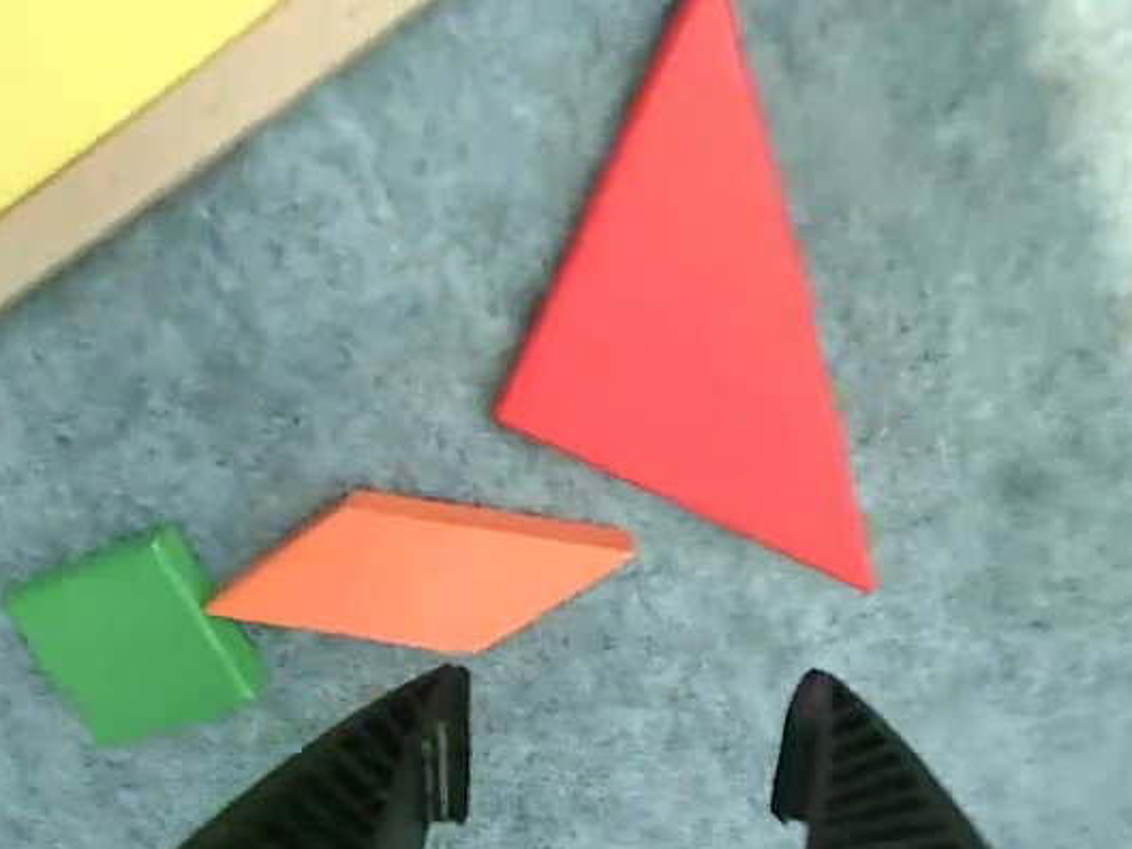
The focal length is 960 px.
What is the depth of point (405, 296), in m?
0.151
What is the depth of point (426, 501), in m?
0.166
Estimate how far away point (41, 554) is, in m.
0.177
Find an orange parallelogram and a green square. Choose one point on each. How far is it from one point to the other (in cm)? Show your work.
Orange parallelogram: at (422, 567), depth ≈ 16.6 cm
Green square: at (135, 636), depth ≈ 17.5 cm
Offset in the image plane ≈ 5.4 cm
Depth offset = 17.5 - 16.6 = 0.9 cm
Total distance = sqrt(offset in the image plane^2 + depth offset^2) = sqrt(5.4^2 + 0.9^2) = 5.5 cm
